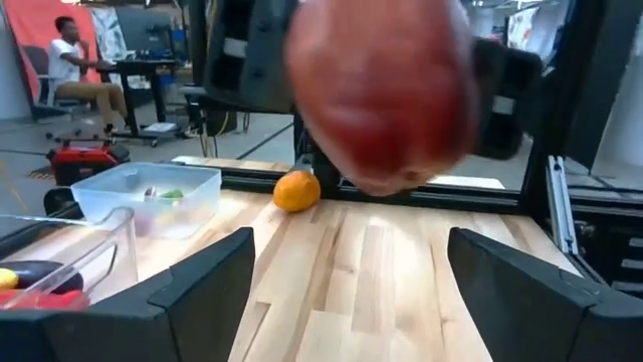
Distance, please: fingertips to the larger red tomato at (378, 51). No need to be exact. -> about 0.06 metres
